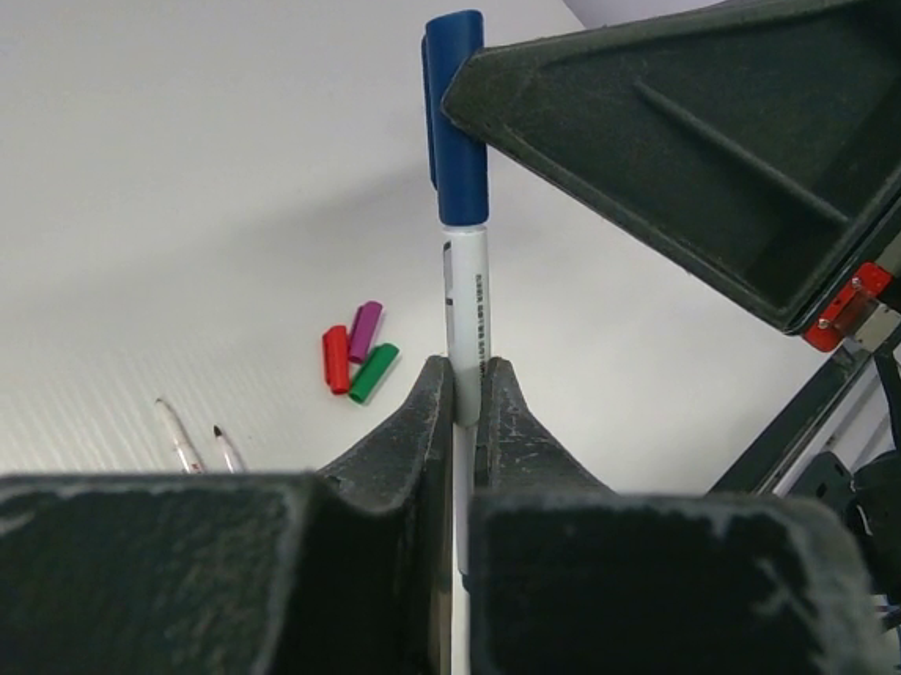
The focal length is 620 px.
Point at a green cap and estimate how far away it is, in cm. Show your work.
Pixel: (382, 356)
Opposite edges: (352, 400), (390, 344)
Size in the image = sqrt((390 - 352)^2 + (400 - 344)^2) = 68 px
True size: about 4.2 cm
Depth = focal length * true size / size in the image = 620 * 4.2 / 68 = 38.3 cm
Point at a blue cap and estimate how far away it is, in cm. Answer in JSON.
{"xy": [452, 38], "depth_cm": 11.6}
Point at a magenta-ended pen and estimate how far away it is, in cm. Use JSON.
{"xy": [368, 313], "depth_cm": 39.0}
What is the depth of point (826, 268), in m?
0.116
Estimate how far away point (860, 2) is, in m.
0.110
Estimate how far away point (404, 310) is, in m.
0.412
